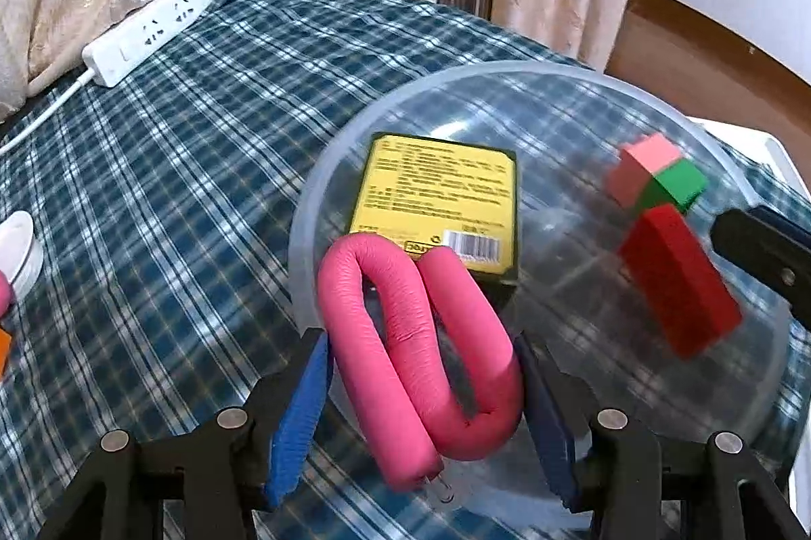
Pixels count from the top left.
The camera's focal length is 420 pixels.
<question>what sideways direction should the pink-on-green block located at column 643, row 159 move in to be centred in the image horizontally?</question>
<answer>Left.</answer>
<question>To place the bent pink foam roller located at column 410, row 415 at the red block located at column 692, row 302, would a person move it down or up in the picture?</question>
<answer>Up.</answer>
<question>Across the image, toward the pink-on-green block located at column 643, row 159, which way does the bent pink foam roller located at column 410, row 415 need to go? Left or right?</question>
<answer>Right.</answer>
